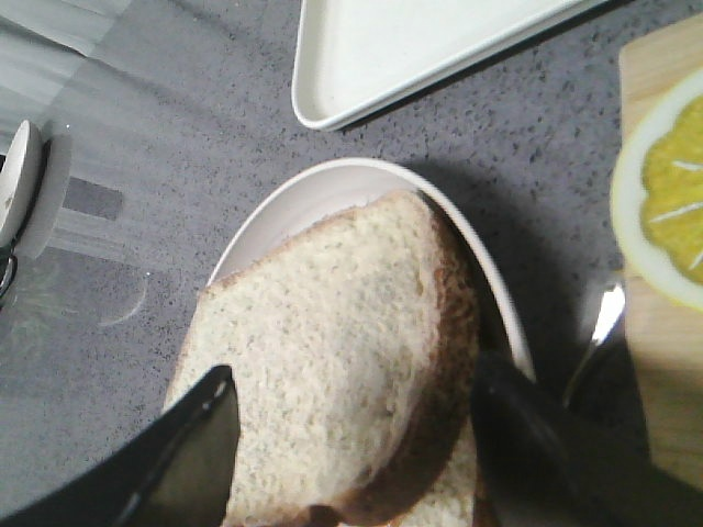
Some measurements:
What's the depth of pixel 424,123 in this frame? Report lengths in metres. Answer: 0.219 metres
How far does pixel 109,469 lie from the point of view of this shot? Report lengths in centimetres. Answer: 7.6 centimetres
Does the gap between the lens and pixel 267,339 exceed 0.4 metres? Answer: No
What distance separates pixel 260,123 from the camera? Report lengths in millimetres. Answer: 328 millimetres
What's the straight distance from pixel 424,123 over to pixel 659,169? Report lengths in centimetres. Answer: 10.5 centimetres
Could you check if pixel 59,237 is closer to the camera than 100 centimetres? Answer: Yes
